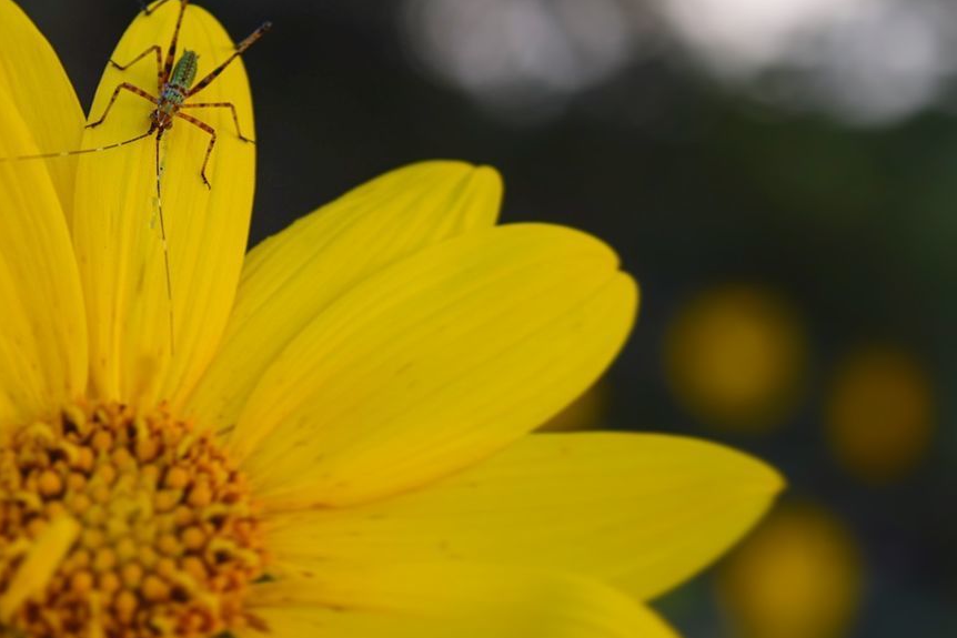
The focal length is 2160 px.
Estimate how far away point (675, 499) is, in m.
0.11
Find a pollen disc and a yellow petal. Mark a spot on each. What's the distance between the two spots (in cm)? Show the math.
Pollen disc: at (114, 537), depth ≈ 11.3 cm
Yellow petal: at (556, 510), depth ≈ 11.6 cm
Difference in the image plane ≈ 2.4 cm
Depth difference = 11.6 − 11.3 = 0.3 cm
Total distance = √(difference in the image plane² + depth difference²) = √(2.4² + 0.3²) = 2.4 cm
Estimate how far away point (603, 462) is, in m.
0.12
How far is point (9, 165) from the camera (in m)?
0.12
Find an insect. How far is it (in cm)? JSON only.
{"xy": [164, 109], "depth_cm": 12.5}
